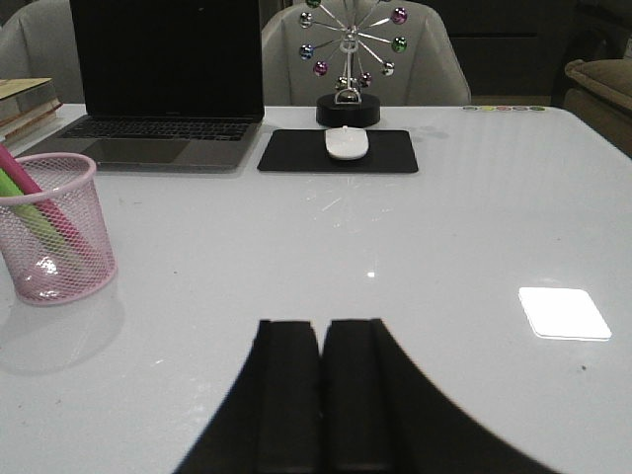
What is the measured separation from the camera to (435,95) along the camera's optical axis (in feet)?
3.075

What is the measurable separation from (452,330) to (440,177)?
282 mm

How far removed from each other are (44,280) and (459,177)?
1.511 feet

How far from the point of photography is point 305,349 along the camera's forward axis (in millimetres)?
105

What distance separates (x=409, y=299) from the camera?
39.6cm

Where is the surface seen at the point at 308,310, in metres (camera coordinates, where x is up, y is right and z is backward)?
(-0.067, -0.003, -0.386)

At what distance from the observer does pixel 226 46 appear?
0.767 meters

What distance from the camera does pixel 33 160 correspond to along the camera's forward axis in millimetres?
417

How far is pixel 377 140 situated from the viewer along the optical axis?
71.9cm

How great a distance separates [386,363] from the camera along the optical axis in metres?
0.096

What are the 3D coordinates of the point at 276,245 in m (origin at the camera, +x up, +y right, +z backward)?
(-0.019, -0.035, -0.472)

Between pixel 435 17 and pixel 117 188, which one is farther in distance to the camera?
pixel 435 17

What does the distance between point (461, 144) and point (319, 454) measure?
26.68 inches

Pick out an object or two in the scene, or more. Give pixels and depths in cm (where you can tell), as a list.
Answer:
- green marker (14, 189)
- pink holder (51, 235): 37.2 cm

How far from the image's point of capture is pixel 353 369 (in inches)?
3.90

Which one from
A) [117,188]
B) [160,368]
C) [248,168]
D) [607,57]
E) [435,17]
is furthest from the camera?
[607,57]

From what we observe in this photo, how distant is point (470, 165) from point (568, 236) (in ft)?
0.614

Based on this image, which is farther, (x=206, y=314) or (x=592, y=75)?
(x=592, y=75)
